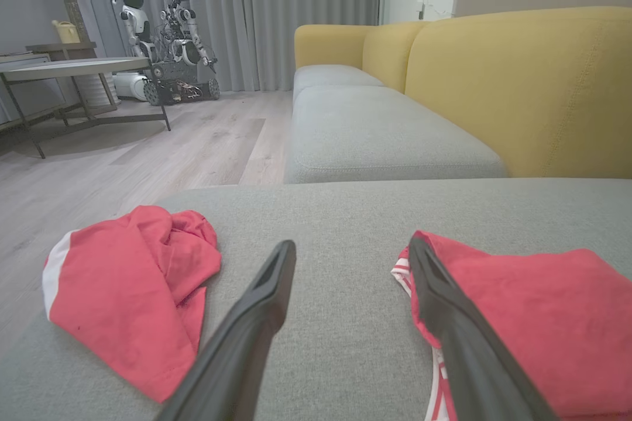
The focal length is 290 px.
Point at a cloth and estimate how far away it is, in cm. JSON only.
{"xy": [130, 265], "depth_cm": 24.7}
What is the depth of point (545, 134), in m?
0.667
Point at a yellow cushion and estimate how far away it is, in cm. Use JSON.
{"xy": [556, 79], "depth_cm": 61.9}
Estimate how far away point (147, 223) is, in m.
0.293
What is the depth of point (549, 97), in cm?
63.9
